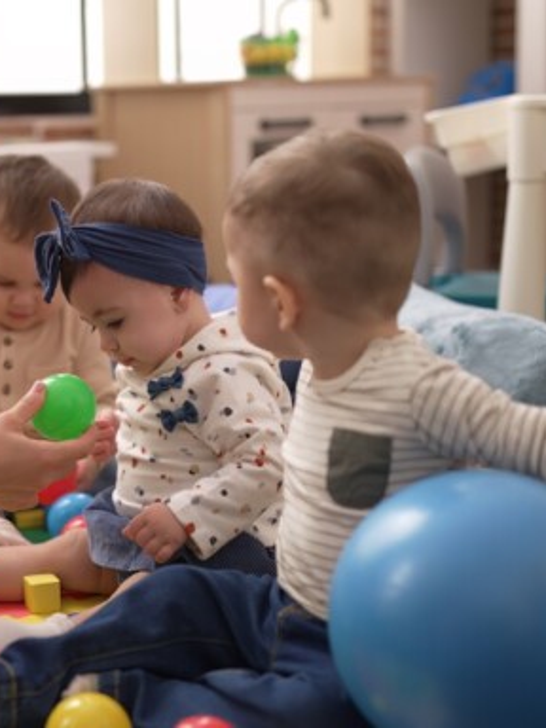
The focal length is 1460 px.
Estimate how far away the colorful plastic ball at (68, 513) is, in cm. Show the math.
Endpoints: (47, 532), (92, 496)
True span ≈ 10.4 cm
Apparent span = √((92 − 47)² + (532 − 496)²) = 58 px
Distance from the camera = focal length × true span / apparent span = 1460 × 10.4 / 58 = 261.8 cm
